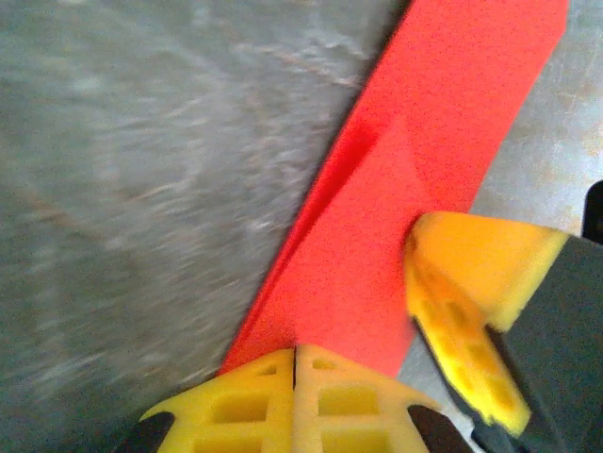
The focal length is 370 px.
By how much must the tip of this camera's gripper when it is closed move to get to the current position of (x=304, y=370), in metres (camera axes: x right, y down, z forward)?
(0.000, -0.005, -0.018)

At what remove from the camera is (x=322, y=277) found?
0.092 m

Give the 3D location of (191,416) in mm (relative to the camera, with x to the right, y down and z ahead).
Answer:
(-17, 31, 61)

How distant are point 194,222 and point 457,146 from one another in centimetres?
10.1

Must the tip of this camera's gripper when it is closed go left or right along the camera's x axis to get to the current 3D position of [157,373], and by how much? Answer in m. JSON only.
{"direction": "left", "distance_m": 0.026}

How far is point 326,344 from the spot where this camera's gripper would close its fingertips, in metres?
0.011

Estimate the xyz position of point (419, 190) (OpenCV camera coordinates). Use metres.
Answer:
(0.038, -0.012, 0.115)

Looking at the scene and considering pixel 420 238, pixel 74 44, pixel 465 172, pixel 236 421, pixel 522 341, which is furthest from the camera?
pixel 465 172

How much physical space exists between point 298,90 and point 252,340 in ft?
0.171

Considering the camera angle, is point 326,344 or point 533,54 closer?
point 326,344

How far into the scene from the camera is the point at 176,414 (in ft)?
0.202

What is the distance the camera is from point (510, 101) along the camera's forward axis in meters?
0.151

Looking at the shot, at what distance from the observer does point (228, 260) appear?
0.227 feet

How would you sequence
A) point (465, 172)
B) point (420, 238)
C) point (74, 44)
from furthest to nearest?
point (465, 172) > point (420, 238) > point (74, 44)

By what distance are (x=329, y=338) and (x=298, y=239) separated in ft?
0.120

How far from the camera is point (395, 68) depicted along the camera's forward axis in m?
0.088

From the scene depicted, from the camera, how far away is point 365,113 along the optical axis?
0.084 metres

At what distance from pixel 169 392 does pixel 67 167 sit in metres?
0.044

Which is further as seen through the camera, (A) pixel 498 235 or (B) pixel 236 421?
(A) pixel 498 235

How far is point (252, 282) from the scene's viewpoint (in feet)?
0.248

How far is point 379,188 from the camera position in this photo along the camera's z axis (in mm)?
97

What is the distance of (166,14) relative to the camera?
4.9cm

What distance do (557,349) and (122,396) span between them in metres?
0.099

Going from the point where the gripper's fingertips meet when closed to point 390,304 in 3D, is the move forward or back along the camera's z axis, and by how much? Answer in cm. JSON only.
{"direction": "forward", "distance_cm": 3.1}

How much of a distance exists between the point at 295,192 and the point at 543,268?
0.070 metres

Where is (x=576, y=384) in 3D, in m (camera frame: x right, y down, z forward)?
(0.068, 0.038, 0.090)

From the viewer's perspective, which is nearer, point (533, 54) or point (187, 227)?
point (187, 227)
